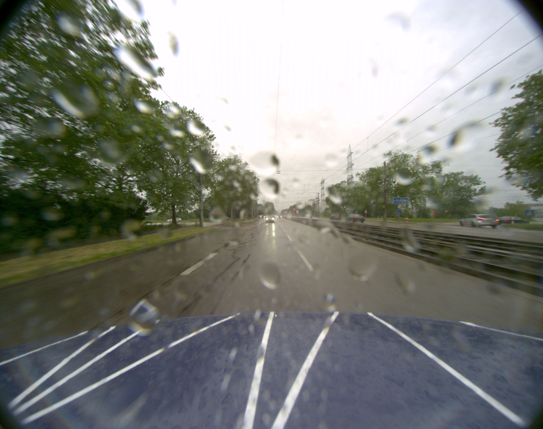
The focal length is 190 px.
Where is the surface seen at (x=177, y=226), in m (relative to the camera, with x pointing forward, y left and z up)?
(30.83, 15.37, -1.55)

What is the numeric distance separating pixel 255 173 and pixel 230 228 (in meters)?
37.1

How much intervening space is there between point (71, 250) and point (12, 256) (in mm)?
1971

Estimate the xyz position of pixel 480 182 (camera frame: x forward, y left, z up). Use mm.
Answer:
(54442, -59235, 9588)

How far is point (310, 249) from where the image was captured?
8.73 metres

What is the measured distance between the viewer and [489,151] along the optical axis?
21656 mm

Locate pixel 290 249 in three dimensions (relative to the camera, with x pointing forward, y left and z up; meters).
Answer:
(9.07, -0.85, -1.55)

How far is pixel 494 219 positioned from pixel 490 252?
60.7ft

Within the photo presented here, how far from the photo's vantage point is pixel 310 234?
610 inches

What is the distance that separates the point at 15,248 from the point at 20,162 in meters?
5.50

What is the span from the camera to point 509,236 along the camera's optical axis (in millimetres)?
12934

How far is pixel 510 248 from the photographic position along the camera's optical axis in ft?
26.5

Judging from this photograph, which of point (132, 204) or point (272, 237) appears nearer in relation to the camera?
point (272, 237)

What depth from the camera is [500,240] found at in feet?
34.8

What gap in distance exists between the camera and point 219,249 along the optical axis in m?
9.52

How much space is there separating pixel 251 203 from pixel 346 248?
52.5 meters

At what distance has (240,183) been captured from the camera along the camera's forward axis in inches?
1788

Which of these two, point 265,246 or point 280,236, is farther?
point 280,236

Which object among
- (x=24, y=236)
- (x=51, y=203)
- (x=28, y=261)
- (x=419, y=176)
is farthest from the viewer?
(x=419, y=176)

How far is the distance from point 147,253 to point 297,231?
11765 millimetres

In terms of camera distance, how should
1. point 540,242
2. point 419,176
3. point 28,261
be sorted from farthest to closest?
point 419,176 > point 540,242 > point 28,261

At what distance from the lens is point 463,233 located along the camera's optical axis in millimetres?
14882

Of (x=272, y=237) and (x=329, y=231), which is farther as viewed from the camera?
(x=329, y=231)
